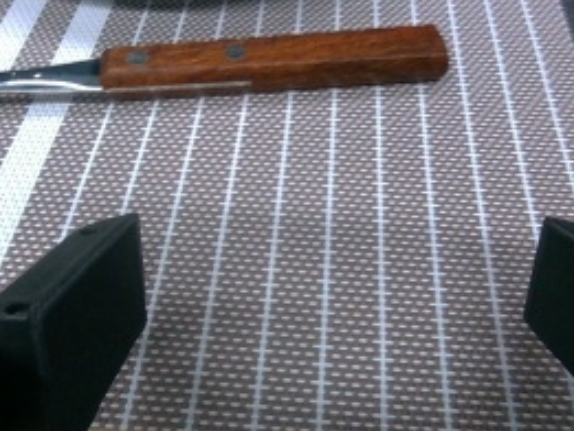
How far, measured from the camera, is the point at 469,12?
0.534 ft

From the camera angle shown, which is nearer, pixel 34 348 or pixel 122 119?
pixel 34 348

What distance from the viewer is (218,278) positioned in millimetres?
111

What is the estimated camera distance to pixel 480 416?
97 millimetres

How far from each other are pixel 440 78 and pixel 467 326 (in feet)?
0.256

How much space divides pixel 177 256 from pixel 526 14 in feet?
0.467

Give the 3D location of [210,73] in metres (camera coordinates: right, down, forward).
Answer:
(-0.022, -0.040, 0.136)

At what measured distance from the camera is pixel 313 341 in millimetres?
104

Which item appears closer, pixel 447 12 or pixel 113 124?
pixel 113 124

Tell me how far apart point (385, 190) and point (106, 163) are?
2.92 inches

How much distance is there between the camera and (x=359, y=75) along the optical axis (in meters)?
0.141

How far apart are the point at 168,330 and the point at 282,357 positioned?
26 millimetres

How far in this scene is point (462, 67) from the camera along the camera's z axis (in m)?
0.149

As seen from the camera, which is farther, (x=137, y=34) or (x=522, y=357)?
(x=137, y=34)

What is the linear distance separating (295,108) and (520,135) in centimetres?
6.4

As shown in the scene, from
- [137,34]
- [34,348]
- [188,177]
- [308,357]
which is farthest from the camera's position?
[137,34]

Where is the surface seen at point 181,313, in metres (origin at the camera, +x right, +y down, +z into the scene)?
(-0.024, 0.022, 0.107)

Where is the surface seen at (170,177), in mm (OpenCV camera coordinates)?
(-31, -10, 126)

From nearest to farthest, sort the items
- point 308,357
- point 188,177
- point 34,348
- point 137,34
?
1. point 34,348
2. point 308,357
3. point 188,177
4. point 137,34

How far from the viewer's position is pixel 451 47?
0.504ft

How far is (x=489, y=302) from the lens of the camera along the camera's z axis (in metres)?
0.109

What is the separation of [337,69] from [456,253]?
2.46 inches

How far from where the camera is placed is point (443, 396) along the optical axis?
9.8 centimetres
